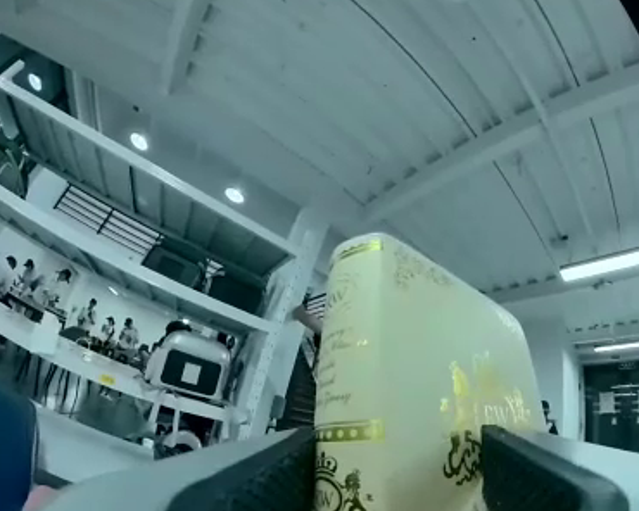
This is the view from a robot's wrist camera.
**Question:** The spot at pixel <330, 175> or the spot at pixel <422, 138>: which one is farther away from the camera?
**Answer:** spot at pixel <330, 175>

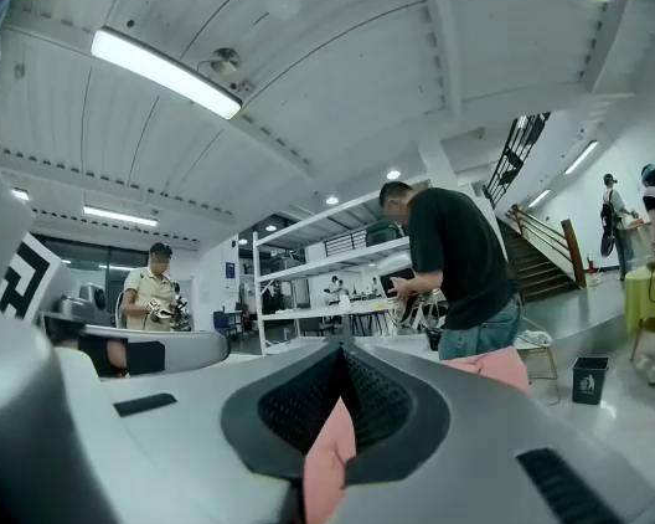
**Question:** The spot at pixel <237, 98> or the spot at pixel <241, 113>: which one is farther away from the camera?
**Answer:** spot at pixel <241, 113>

